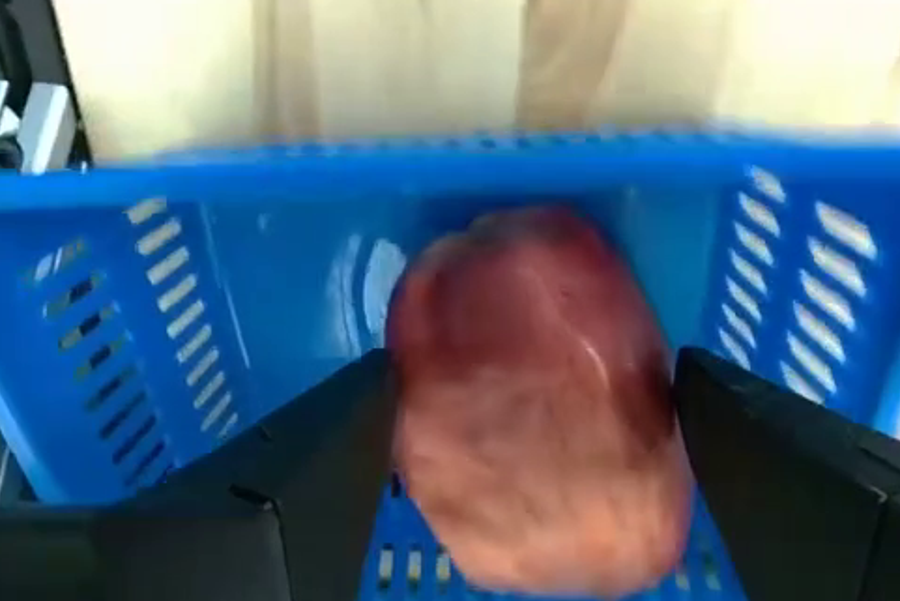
The blue basket at x=178, y=264: still ahead of the fingertips after they advance 8 cm in the direction they face? Write 1 for yes and 0 for no.
0
Which direction, left or right, aligns the end effector with the blue basket at x=178, y=264?
left
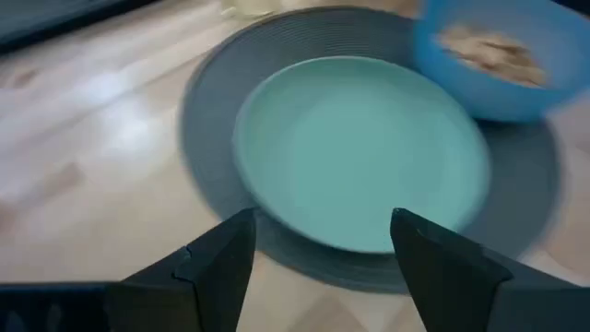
The pale green plate at x=359, y=147: still ahead of the fingertips after they advance 12 cm in the direction they face? Write 1 for yes and 0 for no.
1
Which direction, left or right, aligns the end effector with the pale green plate at x=359, y=147?
right
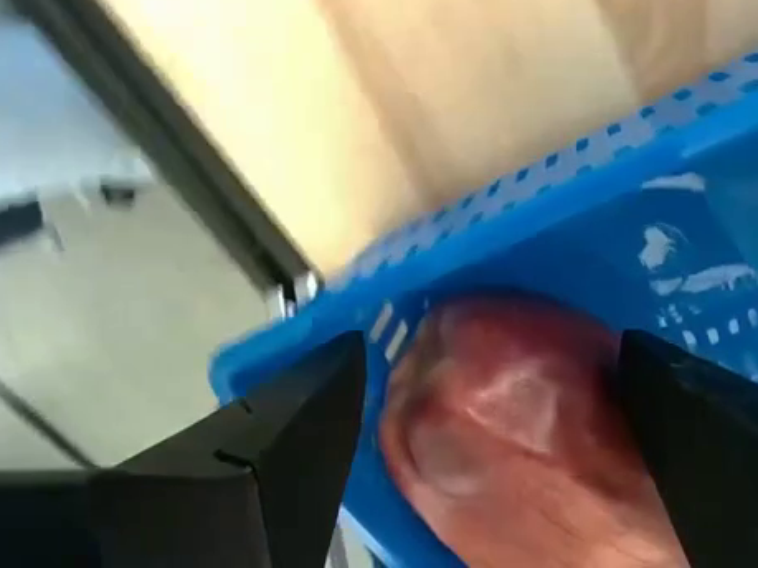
The blue basket at x=722, y=288: still ahead of the fingertips after they advance 10 cm in the direction they face? Write 1 for yes and 0 for no.
0
Which direction, left or right, aligns the end effector with the blue basket at x=722, y=288?
right
